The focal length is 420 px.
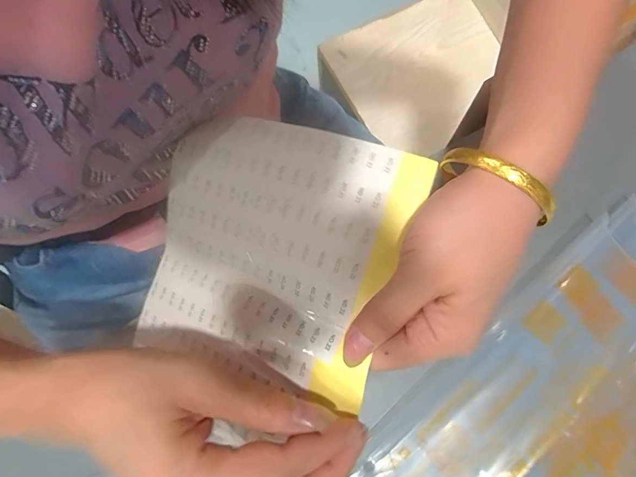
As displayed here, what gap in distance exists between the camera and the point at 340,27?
55.40 inches

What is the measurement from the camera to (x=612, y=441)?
298 millimetres

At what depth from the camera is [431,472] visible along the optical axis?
29.8cm

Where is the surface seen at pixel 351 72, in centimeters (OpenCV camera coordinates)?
(6.2, -30.0, 75.3)

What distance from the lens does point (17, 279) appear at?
0.418m

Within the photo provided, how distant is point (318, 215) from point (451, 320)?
92 millimetres

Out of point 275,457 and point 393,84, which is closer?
point 275,457

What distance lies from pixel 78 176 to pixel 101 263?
0.161 meters

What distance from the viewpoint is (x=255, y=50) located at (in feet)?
0.791

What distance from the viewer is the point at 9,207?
0.685ft

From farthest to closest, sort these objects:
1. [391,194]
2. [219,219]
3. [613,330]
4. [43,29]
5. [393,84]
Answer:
[393,84] → [613,330] → [219,219] → [391,194] → [43,29]

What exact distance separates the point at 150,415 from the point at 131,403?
0.011 m

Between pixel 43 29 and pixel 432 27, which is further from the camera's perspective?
pixel 432 27

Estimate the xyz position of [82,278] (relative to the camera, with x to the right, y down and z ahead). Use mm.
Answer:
(-203, 34, 379)

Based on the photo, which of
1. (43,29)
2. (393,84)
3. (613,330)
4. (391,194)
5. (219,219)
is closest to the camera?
(43,29)

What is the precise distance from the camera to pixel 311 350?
0.224 m

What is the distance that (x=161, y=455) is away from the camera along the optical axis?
17.3cm

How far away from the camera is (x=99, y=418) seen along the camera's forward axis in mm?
187

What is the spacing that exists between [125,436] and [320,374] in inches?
3.60

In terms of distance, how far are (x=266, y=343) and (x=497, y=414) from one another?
7.44 inches

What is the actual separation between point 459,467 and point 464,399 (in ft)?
0.154

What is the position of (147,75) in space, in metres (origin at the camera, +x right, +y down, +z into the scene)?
(-0.083, -0.080, 0.212)

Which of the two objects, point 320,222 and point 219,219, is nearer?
point 320,222
